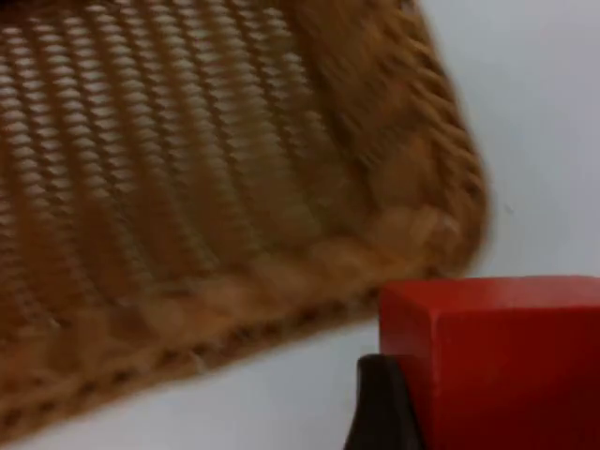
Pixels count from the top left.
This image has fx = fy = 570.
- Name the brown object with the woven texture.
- A basket
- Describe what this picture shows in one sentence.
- A blurry close-up shows a brown woven basket on a pale surface, with a red block-shaped object and a dark piece beside it in the lower right corner.
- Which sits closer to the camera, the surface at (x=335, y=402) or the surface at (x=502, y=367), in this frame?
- the surface at (x=502, y=367)
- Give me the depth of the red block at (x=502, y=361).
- 83 mm
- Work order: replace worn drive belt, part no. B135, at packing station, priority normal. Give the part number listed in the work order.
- B135
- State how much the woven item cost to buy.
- I can't tell its price from the photo.
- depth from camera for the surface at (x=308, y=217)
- 363 mm
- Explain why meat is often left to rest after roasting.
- Resting lets the juices settle back into the meat, so it stays moister when sliced.
